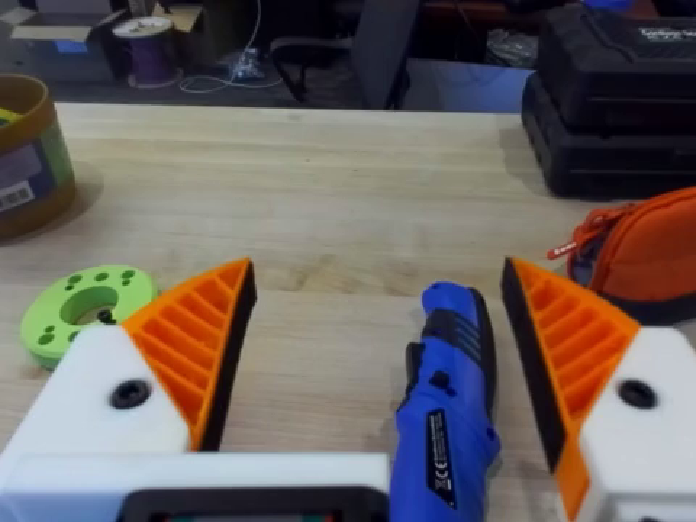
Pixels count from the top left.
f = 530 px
the blue screwdriver at pixel <441, 406> or the lime-green round disc at pixel <81, 308> in front: blue screwdriver
camera depth of the black case at pixel <690, 94> (cm): 41.9
point <321, 348>-to-point <331, 229> depth gap (cm): 9.9
estimated depth of point <216, 50> (cm): 305.4
foreground pick, point <65, 257> vs point <582, 238>: point <582, 238>
point <483, 52> observed depth (cm): 146.1
point <611, 245> depth (from camera) (cm): 33.6
